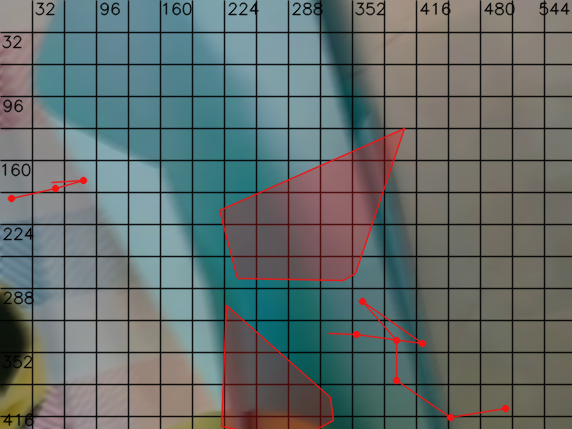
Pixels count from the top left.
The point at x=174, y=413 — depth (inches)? about 7.7 in
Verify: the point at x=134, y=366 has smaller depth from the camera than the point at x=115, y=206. nope
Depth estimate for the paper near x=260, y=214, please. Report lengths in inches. about 3.5 in
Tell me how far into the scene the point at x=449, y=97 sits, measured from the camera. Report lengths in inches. about 2.4 in
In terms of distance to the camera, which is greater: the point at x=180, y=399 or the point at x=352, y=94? the point at x=180, y=399
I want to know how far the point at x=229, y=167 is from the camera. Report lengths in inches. about 3.6 in
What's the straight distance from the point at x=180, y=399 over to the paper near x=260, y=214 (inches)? about 4.4 in
